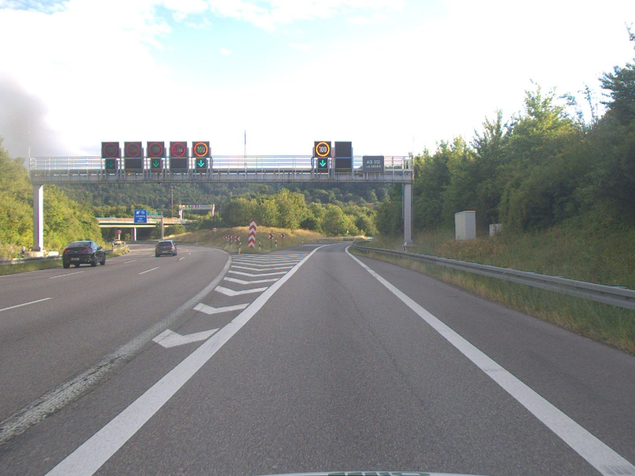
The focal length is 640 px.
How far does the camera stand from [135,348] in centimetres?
901

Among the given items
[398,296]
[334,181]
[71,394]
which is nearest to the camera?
[71,394]

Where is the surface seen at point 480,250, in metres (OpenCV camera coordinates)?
(8.17, 0.58, 31.78)

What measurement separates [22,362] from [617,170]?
62.6ft

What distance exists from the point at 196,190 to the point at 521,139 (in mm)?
26191

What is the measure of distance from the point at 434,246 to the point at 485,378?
121 ft

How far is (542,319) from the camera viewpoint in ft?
41.4

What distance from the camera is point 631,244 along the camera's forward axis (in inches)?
749

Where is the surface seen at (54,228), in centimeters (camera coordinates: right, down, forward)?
(-2652, -91, 6582)

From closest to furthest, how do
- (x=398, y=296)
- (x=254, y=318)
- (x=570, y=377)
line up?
(x=570, y=377) < (x=254, y=318) < (x=398, y=296)

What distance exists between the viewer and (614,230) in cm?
2239

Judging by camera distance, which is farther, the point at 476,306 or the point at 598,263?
the point at 598,263

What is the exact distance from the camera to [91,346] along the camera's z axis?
9.15 meters

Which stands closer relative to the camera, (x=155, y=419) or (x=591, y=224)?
(x=155, y=419)

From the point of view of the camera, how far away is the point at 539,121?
40.2 m

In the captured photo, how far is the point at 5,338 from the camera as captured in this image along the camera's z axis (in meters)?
9.92

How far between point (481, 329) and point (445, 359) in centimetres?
302

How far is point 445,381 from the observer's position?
7018 millimetres

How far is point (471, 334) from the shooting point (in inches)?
414

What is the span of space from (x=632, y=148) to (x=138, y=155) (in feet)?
137

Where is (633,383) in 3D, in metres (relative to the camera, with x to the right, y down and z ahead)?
(3.50, 1.54, 6.97)

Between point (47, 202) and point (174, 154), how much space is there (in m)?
19.9

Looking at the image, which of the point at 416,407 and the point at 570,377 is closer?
the point at 416,407
